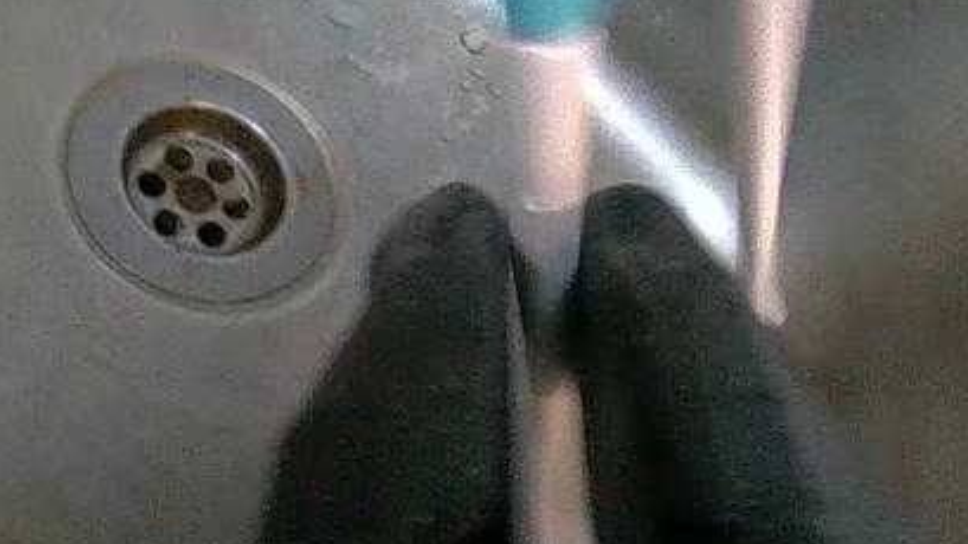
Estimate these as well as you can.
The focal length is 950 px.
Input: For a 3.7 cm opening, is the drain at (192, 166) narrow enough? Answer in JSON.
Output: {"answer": false}
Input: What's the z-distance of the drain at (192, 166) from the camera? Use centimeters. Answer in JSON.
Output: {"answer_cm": 28.2}
